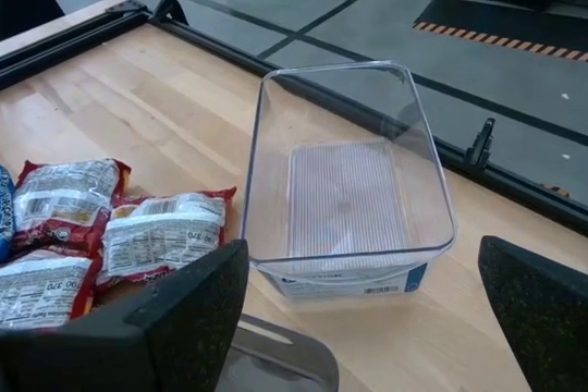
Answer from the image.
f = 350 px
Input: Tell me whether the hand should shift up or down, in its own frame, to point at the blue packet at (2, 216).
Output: down
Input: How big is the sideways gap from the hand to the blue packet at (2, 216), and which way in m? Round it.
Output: 0.35 to the left
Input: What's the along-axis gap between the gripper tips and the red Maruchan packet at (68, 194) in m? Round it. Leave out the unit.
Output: 0.25
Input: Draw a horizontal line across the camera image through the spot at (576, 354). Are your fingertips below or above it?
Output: above
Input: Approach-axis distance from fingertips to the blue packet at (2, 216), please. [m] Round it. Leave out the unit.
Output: 0.24
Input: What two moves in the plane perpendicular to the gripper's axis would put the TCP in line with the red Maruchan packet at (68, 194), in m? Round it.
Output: 0.29 to the left, 0.07 down
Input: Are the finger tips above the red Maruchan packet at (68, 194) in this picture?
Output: no
